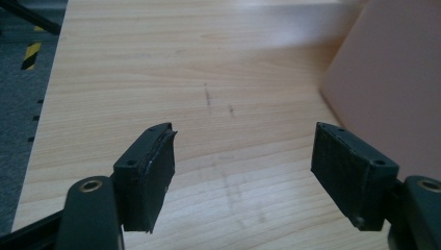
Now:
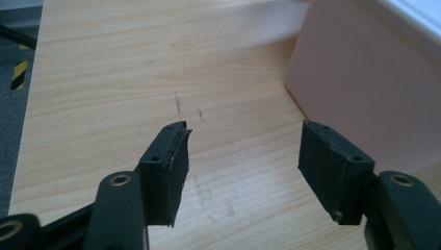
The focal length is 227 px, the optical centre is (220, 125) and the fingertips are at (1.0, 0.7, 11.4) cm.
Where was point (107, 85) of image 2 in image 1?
[134, 70]
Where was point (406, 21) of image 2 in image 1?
out of view
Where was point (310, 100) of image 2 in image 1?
[349, 108]
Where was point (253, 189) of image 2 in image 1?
[286, 196]
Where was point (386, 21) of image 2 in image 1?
out of view
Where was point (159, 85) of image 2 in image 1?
[189, 76]
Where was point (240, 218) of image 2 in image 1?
[272, 226]
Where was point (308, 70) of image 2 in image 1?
[351, 76]
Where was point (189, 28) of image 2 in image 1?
[222, 22]
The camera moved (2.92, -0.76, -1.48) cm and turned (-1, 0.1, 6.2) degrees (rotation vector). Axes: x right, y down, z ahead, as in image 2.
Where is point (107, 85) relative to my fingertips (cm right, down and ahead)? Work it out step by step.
Match in image 1: (134, 70)
Lens distortion: small
With the camera's turn undone = (134, 70) rotated by (1, -0.1, -6.2) degrees = (128, 75)
Disparity in x = 128 - 107 = 21 px
Pixels from centre = 128 - 220 = -92 px
Depth = (focal length × move right - pixels from centre × move ahead) / disparity = (227 × 2.92 - (-92) × (-1.48)) / 21 = (662.84 - 136.16) / 21 = 526.68 / 21 = 25.1 cm
Right of the camera = (x - centre x) × depth / focal length = (107 - 220) × 25.1 / 227 = -12.5 cm
Down from the camera = (y - centre y) × depth / focal length = (85 - 125) × 25.1 / 227 = -4.4 cm
From the fingertips = (right, down, depth) - fingertips = (-12.5, -4.4, 25.1) - (1.0, 0.7, 11.4) = (-13.5, -5.1, 13.7) cm
Would closing now pinch that exact spot? no
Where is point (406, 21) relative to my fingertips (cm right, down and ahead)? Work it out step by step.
Match in image 1: out of view, so can't triangulate
Depth by eye ≈ 12.3 cm
Right of the camera = (x - centre x) × depth / focal length = (406 - 220) × 12.3 / 227 = 10.1 cm
Down from the camera = (y - centre y) × depth / focal length = (21 - 125) × 12.3 / 227 = -5.6 cm
From the fingertips = (right, down, depth) - fingertips = (10.1, -5.6, 12.3) - (1.0, 0.7, 11.4) = (9.1, -6.3, 0.9) cm
Would closing now pinch that exact spot? no
